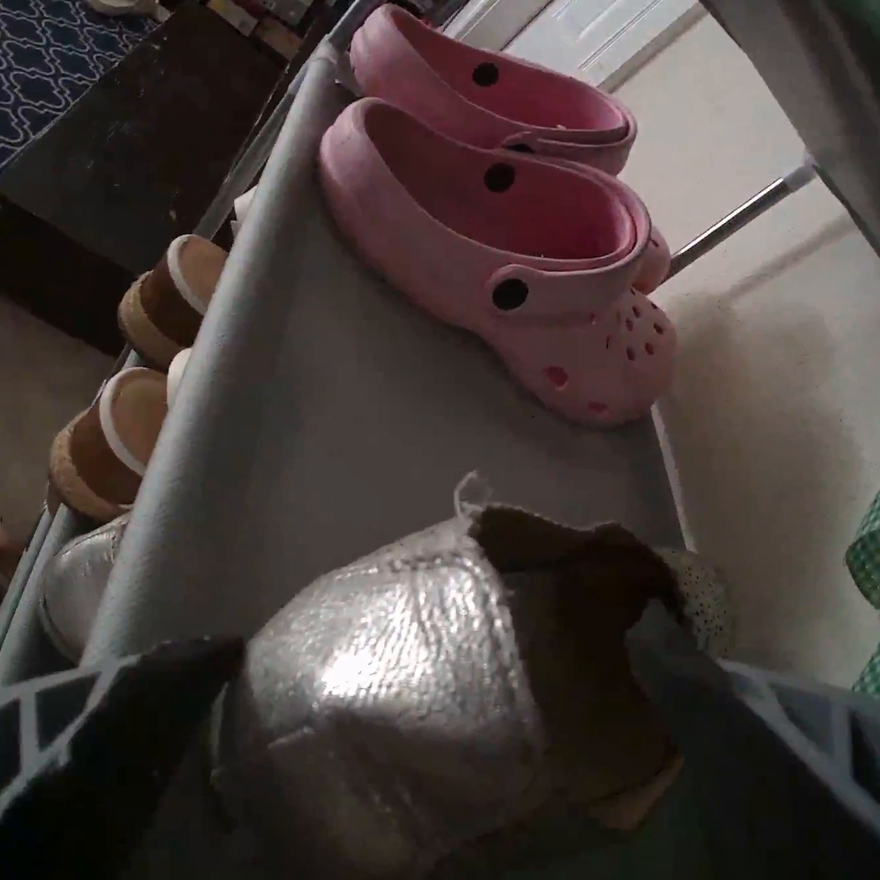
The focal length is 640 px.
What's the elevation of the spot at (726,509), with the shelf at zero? 0.046 m.
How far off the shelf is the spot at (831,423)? 0.116 m.
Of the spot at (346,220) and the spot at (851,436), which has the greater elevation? The spot at (851,436).
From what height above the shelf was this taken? 0.125 m.
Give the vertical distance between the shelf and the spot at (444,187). 0.021 m.
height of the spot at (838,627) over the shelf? 0.080 m.
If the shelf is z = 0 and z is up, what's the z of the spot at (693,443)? 0.039 m.
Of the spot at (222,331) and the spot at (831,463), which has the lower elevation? The spot at (222,331).
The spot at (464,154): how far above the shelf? 0.037 m.
